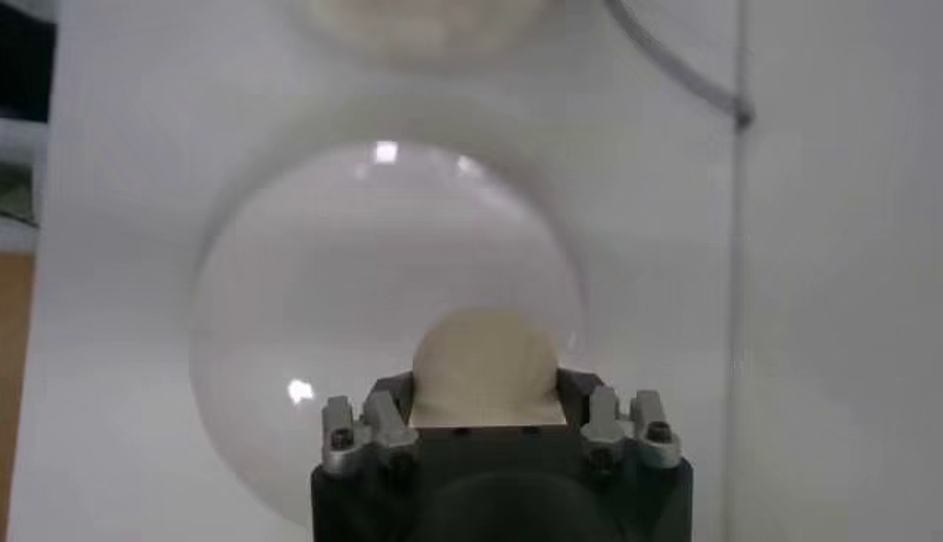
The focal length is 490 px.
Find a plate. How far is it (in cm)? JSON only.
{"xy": [296, 326], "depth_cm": 39.7}
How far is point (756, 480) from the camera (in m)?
0.433
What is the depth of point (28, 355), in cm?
36.9
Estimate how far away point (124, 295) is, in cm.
38.2
